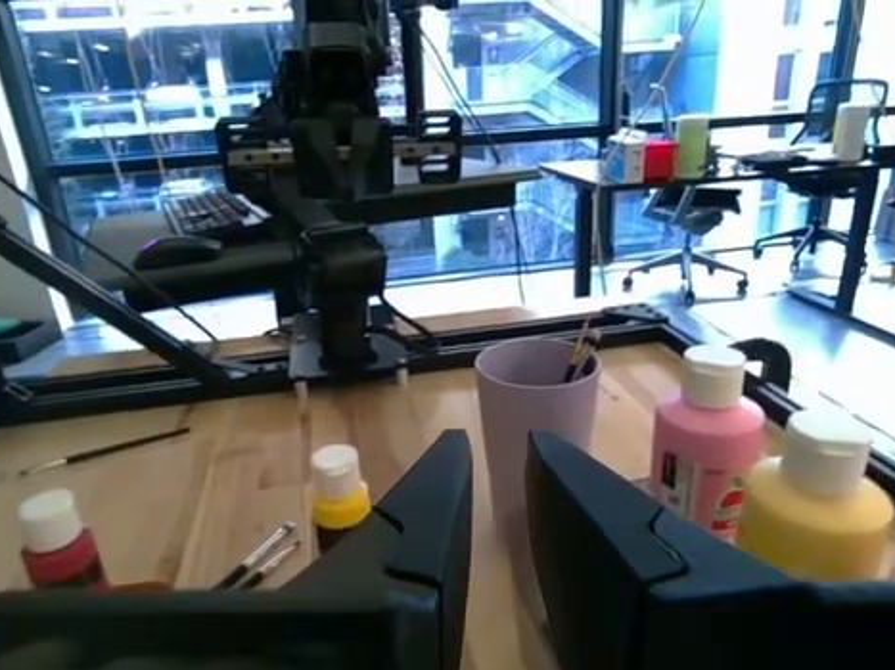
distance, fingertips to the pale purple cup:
10 inches
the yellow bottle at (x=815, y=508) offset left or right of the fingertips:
right 5 inches
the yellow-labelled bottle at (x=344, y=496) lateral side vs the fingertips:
left
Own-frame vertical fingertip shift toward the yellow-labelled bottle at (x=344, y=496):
down
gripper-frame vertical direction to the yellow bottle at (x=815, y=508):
down
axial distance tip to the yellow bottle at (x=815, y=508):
3 inches
